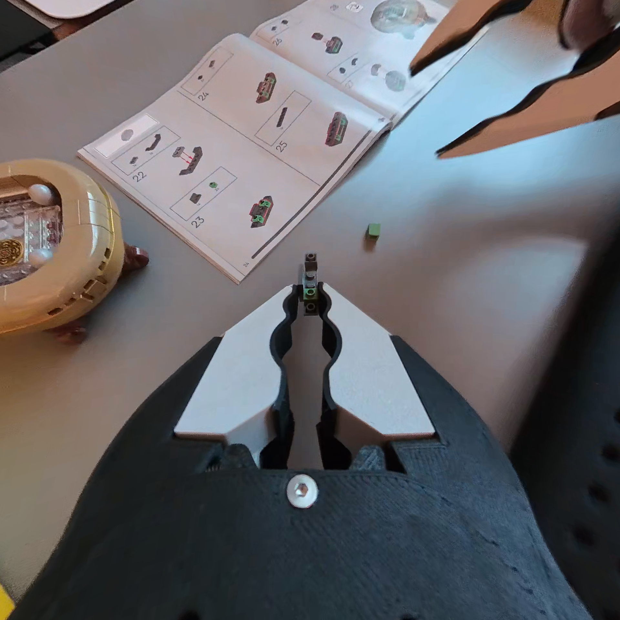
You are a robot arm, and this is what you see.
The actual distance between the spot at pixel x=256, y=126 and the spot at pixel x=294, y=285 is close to 6.8 in.
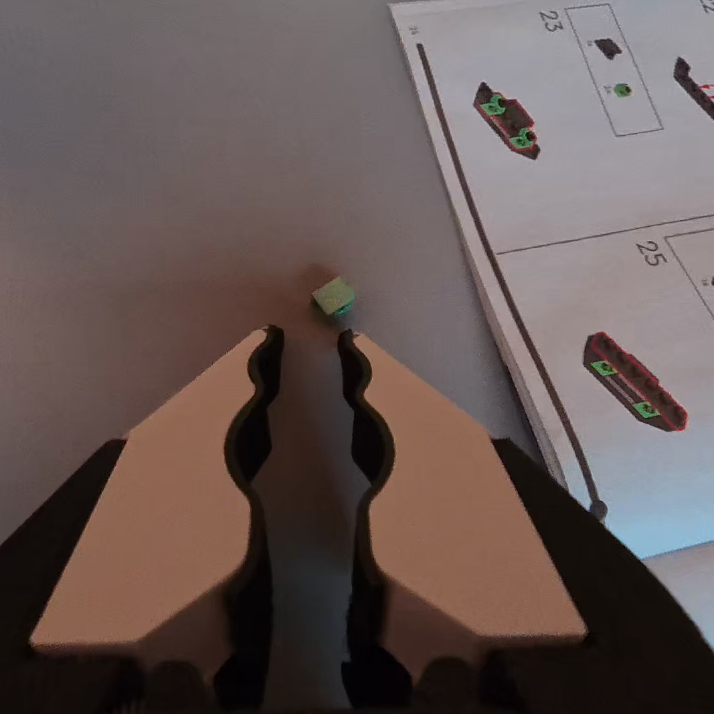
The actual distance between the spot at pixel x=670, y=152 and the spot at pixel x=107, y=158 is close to 7.3 in.
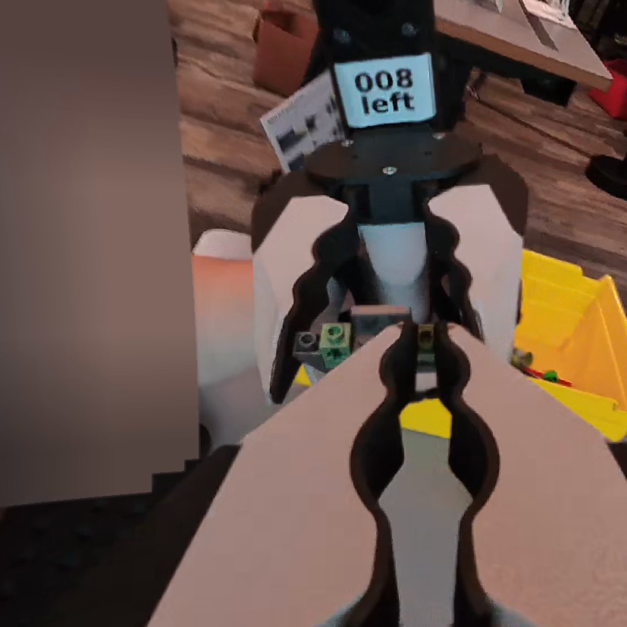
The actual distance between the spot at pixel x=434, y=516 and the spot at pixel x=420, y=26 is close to 13.9 in.
